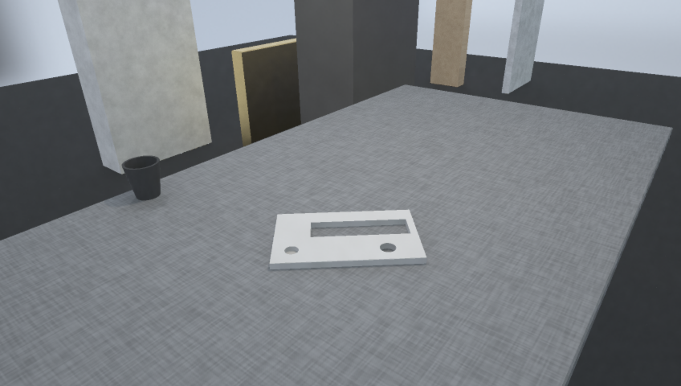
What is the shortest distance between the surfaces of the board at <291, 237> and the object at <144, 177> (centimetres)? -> 20.5
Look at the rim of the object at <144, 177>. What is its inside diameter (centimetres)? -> 4.7
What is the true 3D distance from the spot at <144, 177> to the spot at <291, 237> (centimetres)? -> 25.8
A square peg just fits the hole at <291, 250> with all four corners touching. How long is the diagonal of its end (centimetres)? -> 1.7
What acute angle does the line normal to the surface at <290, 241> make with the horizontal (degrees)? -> 90
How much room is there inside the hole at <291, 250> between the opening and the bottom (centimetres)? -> 0.6
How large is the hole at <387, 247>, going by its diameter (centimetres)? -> 2.0
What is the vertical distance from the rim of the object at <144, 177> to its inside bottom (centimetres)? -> 4.7
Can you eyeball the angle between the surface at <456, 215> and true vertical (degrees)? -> 90
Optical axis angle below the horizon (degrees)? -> 27
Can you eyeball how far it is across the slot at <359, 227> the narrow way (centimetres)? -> 3.6
